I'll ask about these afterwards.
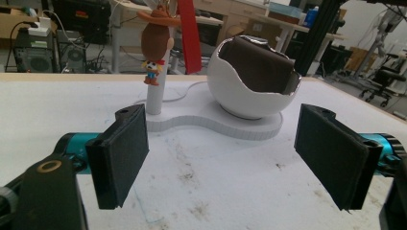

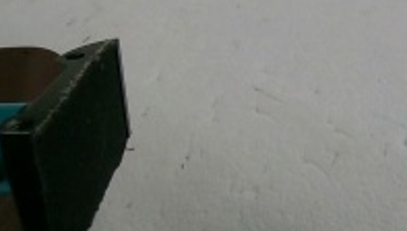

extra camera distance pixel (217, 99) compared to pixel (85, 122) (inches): 3.9
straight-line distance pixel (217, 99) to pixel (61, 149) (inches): 4.5
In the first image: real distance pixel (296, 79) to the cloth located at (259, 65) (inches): 2.3
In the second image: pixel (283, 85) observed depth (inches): 7.6
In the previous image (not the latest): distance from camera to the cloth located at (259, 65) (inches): 11.7
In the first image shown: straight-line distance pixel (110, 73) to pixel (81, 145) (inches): 73.9
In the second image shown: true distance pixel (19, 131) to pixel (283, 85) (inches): 5.3
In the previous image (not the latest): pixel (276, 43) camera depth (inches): 98.0
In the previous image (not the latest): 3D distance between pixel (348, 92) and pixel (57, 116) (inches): 142.6
